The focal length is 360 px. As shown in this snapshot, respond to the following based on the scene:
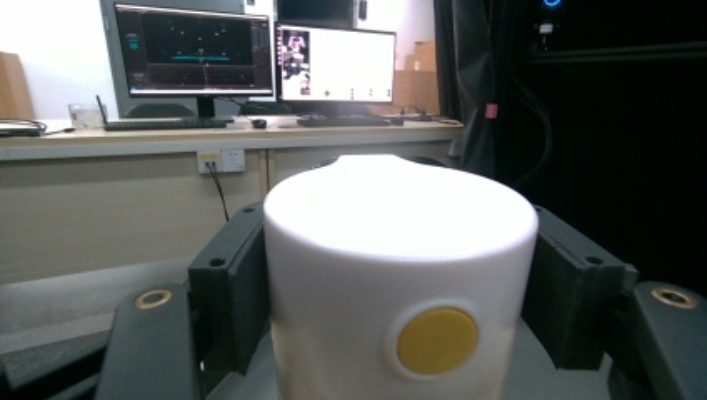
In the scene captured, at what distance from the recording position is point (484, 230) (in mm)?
71

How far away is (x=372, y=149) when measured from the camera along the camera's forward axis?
1.687 m

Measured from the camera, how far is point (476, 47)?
1425 mm

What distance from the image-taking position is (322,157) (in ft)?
5.245

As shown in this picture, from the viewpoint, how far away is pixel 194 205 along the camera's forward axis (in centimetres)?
143.0

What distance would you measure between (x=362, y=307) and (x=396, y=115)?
197.6 centimetres

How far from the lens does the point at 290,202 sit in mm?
80

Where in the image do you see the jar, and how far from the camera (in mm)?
[401, 282], 63 mm

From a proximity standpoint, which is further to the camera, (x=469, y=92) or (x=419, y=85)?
(x=419, y=85)

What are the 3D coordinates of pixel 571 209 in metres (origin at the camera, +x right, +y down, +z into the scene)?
(0.851, 0.033, 1.410)

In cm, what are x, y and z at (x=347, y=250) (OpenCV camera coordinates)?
(-0.1, 0.9, 6.4)

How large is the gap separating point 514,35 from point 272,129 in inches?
40.25

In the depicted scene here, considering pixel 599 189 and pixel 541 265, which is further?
pixel 599 189

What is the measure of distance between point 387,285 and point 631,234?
1.523 metres

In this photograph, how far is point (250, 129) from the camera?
151.1 centimetres

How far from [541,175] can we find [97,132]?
172.0 centimetres

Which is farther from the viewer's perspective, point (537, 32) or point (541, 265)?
point (537, 32)

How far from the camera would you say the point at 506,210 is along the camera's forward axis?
8.0 centimetres
